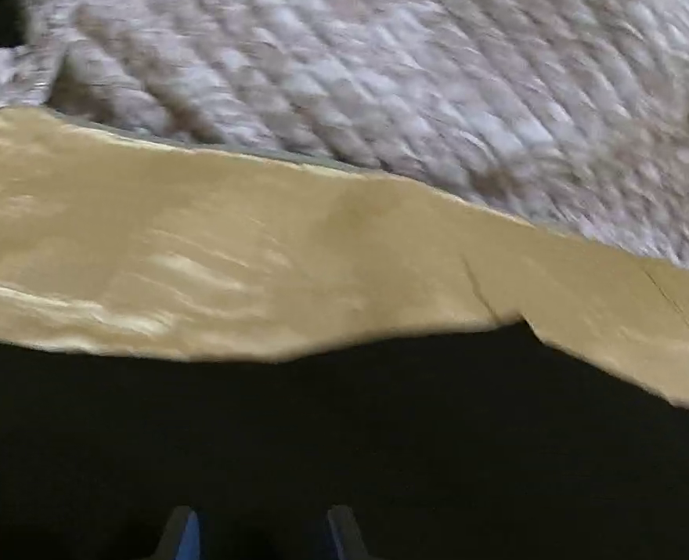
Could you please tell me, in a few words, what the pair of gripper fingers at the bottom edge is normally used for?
Grasping and holding objects

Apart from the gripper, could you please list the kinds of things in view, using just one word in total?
Fabrics

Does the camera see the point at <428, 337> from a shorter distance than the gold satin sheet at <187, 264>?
yes

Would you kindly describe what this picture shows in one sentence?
A shiny gold, satin-like strip runs between a pale, textured, quilted-looking surface at the top and a plain black area at the bottom, where two gripper tips are visible.

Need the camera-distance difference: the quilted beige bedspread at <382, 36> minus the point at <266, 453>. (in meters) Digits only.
0.294

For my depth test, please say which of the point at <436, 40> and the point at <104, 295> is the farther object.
point at <436, 40>

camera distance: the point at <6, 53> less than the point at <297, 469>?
no

